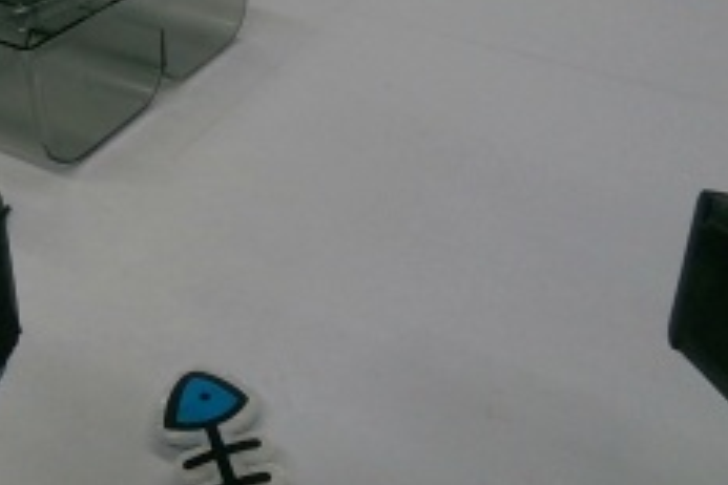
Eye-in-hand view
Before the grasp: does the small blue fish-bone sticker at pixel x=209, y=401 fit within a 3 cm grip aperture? yes
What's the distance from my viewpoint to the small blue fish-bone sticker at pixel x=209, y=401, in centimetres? 14.5
